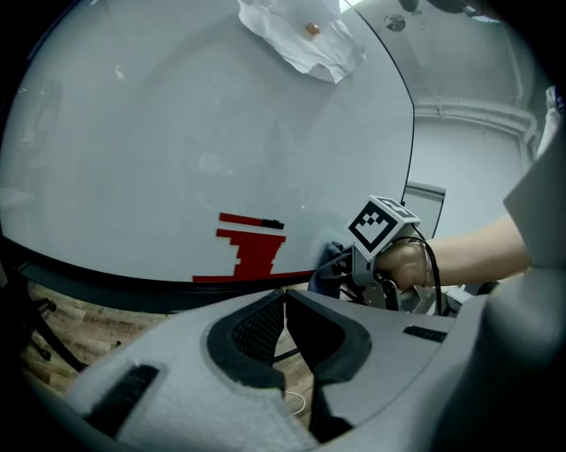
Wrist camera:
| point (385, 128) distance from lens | 27.7cm. |
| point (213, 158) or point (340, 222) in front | Point (213, 158). |
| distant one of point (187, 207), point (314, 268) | Point (314, 268). |
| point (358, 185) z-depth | 27.7cm. |
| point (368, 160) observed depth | 27.1cm. |
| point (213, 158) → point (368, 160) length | 32.7cm. |
